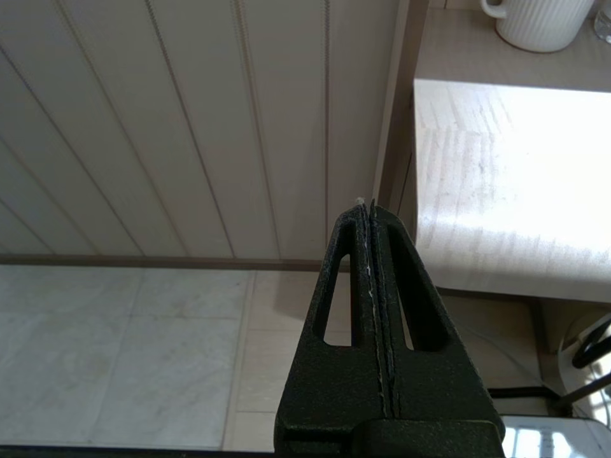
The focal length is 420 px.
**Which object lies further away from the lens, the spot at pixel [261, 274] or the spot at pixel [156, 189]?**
spot at pixel [261, 274]

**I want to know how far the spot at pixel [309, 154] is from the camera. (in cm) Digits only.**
69.6

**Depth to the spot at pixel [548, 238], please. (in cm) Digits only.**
28.5

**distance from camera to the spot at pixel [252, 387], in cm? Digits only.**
82.4

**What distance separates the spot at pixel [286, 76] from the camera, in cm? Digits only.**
58.3

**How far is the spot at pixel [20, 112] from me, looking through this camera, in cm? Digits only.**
67.9

